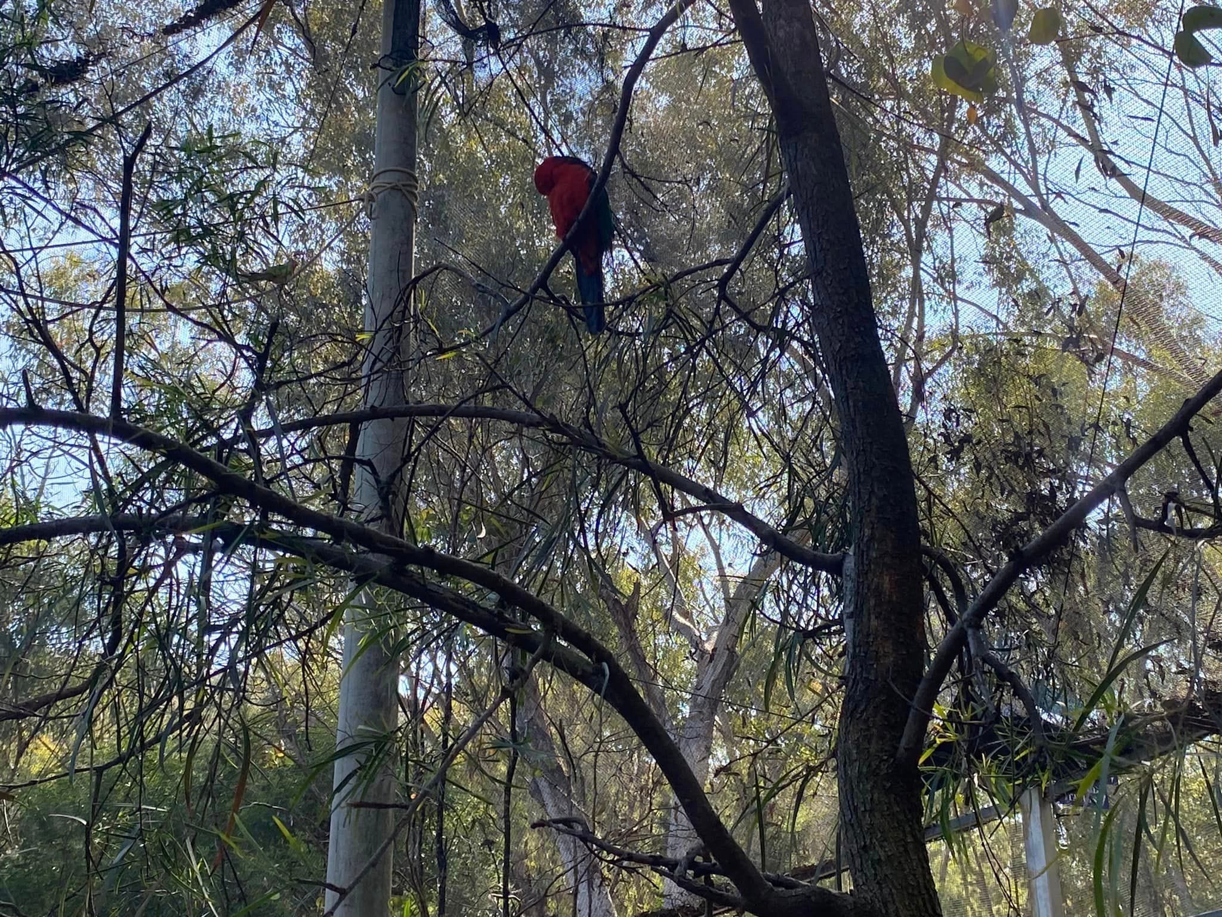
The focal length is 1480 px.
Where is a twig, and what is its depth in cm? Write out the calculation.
Location: (122, 275)
Edges: (113, 417), (149, 121)
Span in the image = √((149 - 113)² + (417 - 121)²) = 298 px
True span ≈ 47.9 cm
Distance = focal length · true span / span in the image = 1480 · 47.9 / 298 = 237.9 cm
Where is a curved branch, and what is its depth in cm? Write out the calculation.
Location: (593, 448)
Edges: (231, 438), (842, 555)
Span in the image = √((842 - 231)² + (555 - 438)²) = 622 px
True span ≈ 114.8 cm
Distance = focal length · true span / span in the image = 1480 · 114.8 / 622 = 273.2 cm
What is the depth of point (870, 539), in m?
2.608
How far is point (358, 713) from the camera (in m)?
2.959
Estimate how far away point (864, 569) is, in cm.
260.3
